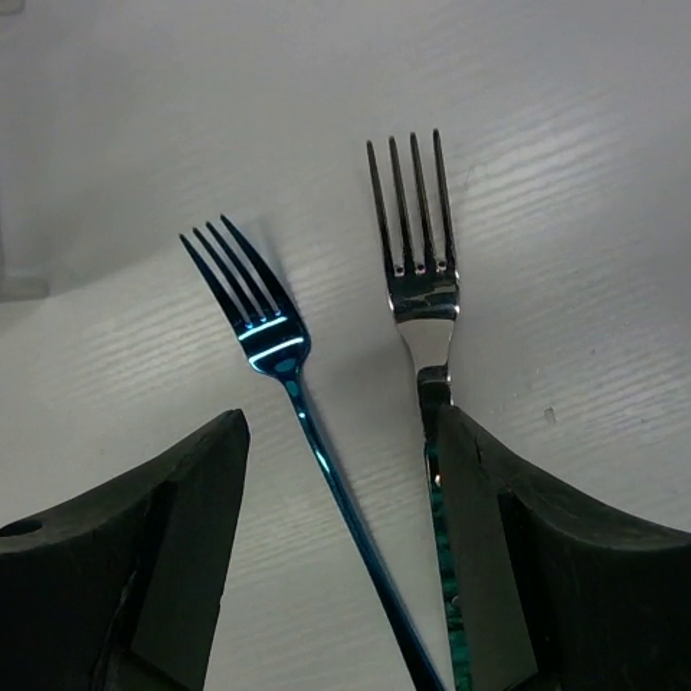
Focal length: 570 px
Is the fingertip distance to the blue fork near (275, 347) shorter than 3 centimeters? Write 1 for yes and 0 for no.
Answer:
0
